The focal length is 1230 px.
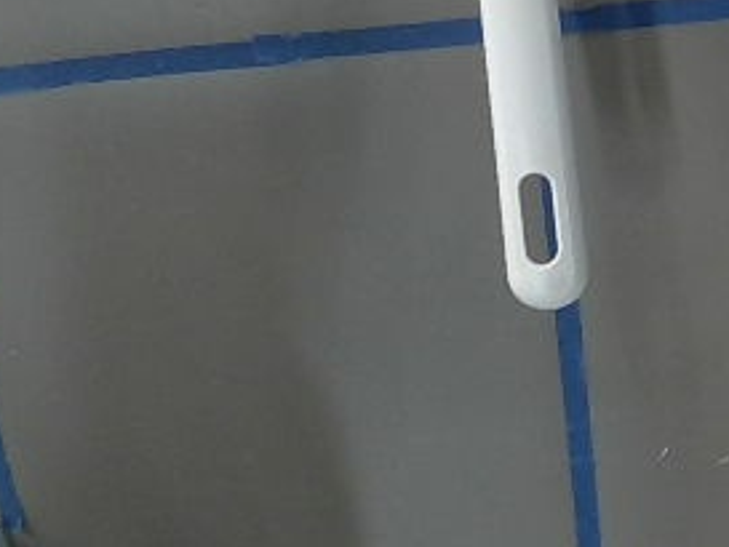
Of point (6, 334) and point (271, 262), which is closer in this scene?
point (271, 262)

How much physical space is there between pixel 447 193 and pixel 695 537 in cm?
18.4

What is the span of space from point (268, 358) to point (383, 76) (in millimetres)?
127

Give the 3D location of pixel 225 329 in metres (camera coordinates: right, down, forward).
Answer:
(-0.053, 0.021, 0.499)

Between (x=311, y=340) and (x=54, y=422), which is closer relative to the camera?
(x=311, y=340)

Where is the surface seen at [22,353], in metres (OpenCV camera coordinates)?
(-0.134, 0.030, 0.518)

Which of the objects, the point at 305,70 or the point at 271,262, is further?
the point at 271,262

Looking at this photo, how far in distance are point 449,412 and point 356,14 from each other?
6.53 inches

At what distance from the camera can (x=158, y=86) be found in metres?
0.458

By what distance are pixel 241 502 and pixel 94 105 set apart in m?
0.178

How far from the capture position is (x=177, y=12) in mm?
444

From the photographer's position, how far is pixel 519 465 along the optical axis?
50.9 centimetres

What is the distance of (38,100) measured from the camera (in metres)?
0.467

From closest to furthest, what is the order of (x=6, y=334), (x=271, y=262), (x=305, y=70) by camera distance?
(x=305, y=70), (x=271, y=262), (x=6, y=334)

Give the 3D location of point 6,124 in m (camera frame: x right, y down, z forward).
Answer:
(-0.131, -0.056, 0.474)

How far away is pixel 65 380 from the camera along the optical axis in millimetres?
520

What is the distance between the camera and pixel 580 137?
442 mm

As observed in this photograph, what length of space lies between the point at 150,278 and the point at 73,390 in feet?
0.205

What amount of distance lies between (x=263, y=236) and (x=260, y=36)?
0.258 ft

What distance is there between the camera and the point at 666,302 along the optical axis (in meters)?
0.467

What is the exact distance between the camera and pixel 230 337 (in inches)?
19.70

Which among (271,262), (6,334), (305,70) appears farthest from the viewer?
(6,334)

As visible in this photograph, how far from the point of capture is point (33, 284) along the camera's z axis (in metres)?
0.502
